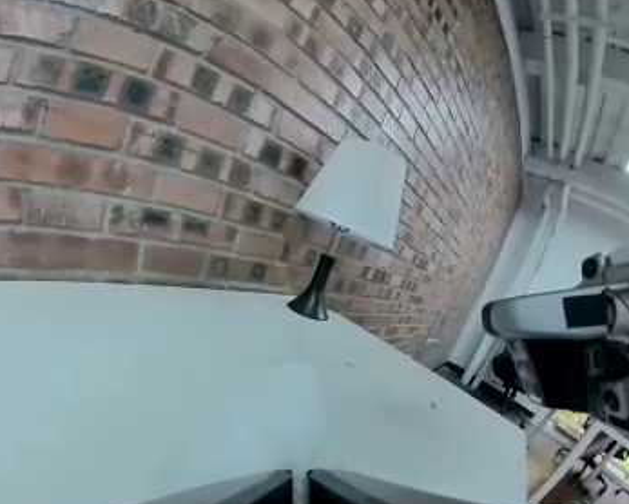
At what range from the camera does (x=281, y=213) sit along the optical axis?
608 mm

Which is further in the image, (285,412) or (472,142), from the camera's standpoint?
(472,142)

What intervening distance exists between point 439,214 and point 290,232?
86.1cm

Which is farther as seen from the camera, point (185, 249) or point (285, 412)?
point (185, 249)

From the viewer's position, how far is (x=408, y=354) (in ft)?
5.456

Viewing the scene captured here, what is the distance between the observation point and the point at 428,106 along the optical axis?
89.6 cm

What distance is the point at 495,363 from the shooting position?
242.4 centimetres

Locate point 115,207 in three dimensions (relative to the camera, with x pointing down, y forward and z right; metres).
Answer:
(-0.083, 0.366, -0.295)

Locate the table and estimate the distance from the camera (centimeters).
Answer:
(66,388), 15.1 centimeters

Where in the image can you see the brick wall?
[66, 78]

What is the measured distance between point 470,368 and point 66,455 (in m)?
3.440

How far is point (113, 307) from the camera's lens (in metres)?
0.308

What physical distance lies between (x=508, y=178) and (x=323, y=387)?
2.473m

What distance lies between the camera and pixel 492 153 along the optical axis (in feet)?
5.069

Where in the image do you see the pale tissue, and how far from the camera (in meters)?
[294, 412], 0.239 meters

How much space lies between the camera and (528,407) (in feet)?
7.457

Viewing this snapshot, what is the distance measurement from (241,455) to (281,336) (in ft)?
0.848

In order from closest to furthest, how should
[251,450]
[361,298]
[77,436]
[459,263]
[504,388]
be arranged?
[77,436]
[251,450]
[361,298]
[459,263]
[504,388]

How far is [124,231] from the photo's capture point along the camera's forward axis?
383mm

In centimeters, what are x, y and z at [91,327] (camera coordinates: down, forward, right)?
(7.1, 24.7, -25.3)
